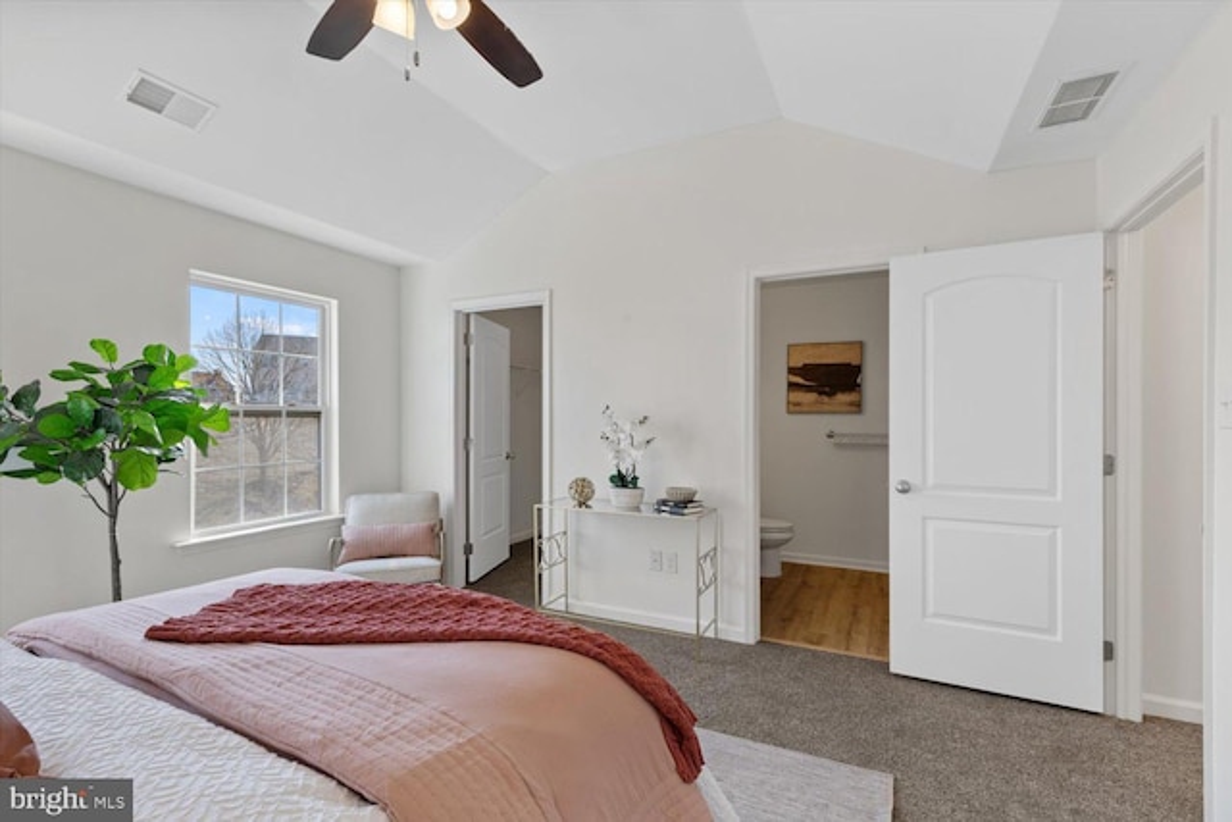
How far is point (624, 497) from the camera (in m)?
3.275
